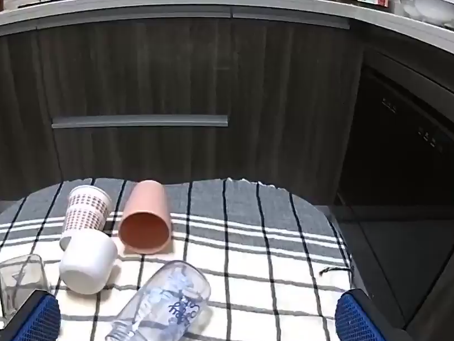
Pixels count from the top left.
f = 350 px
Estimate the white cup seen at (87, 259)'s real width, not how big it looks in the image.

roughly 64 millimetres

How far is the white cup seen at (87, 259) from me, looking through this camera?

roughly 409 millimetres

